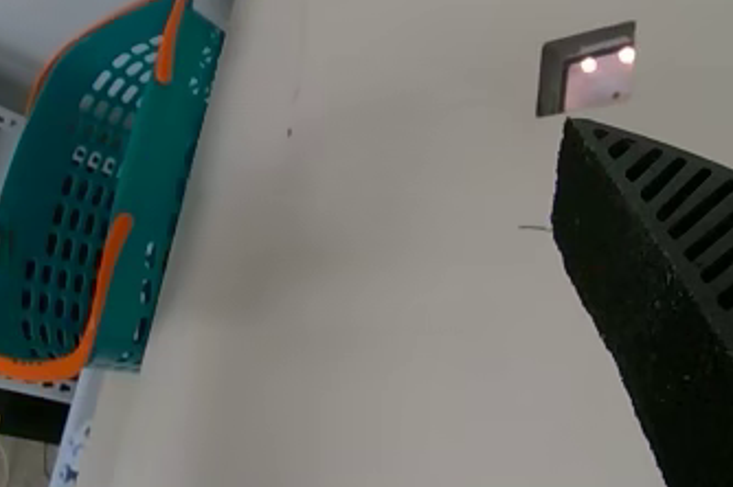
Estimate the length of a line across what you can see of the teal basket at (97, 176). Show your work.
Physical span: about 38.5 cm
Opposite edges: (44, 383), (141, 2)
Span in pixels = sqrt((141 - 44)^2 + (383 - 2)^2) = 393 px
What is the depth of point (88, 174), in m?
0.966
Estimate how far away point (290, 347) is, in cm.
59.7
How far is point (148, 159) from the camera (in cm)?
73.3
